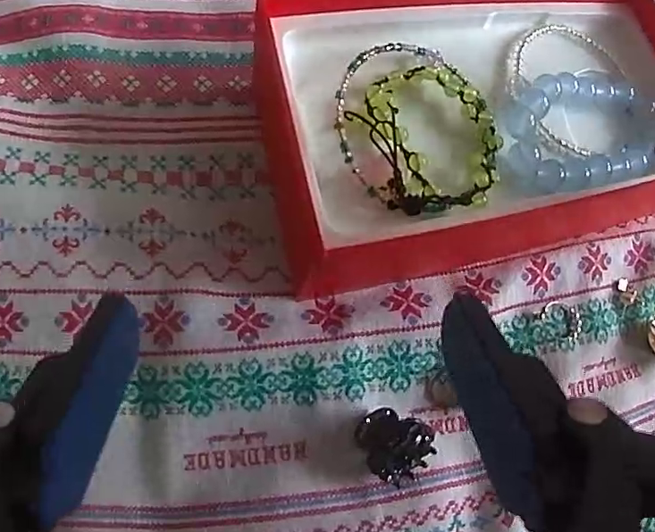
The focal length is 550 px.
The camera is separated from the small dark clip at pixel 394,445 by 17.2 cm.
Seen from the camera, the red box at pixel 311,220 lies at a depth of 14.9 cm.
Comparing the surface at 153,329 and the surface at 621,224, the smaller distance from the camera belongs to the surface at 153,329.
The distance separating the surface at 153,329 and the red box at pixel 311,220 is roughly 7.0 cm.
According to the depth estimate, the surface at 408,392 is 19.1 cm from the camera.
